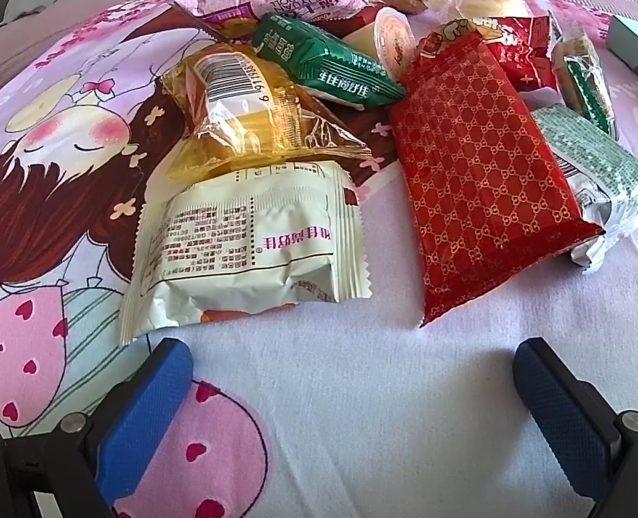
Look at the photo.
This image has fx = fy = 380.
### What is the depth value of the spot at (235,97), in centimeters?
approx. 12.5 centimeters

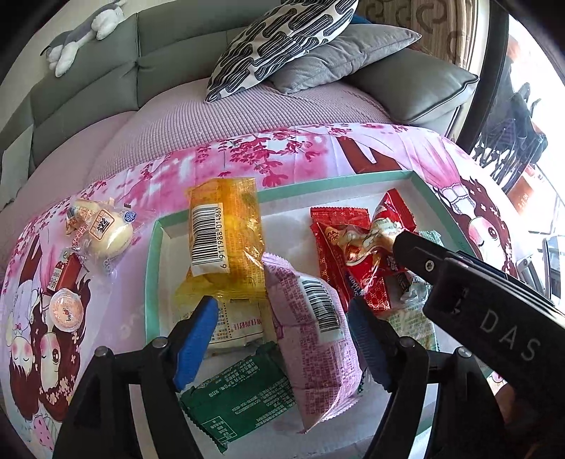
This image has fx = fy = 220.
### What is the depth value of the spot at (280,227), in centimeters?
approx. 21.1 centimeters

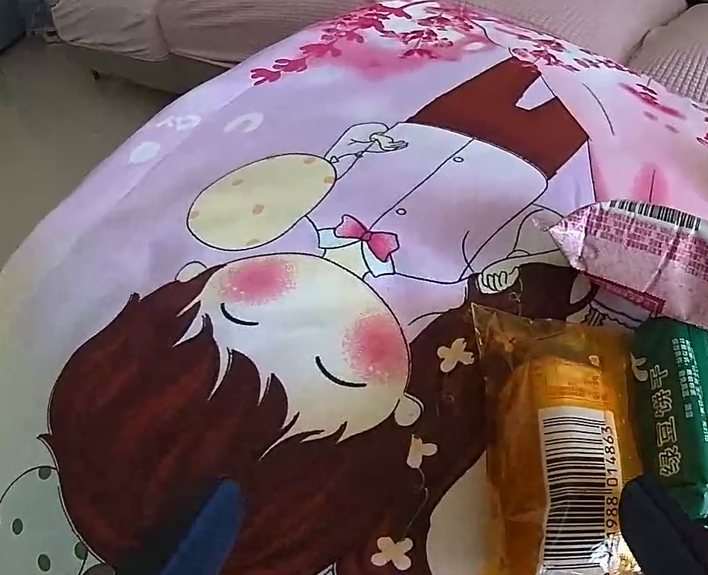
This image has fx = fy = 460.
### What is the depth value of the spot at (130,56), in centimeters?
approx. 87.4 centimeters

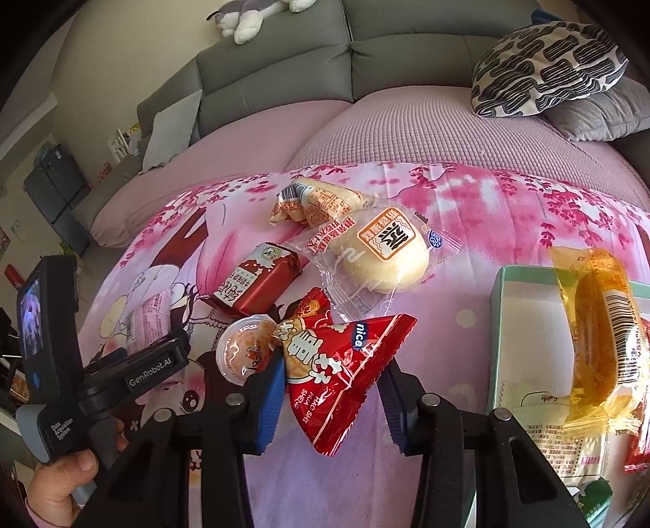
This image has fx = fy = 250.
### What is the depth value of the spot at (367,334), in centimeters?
approx. 10.9 centimeters

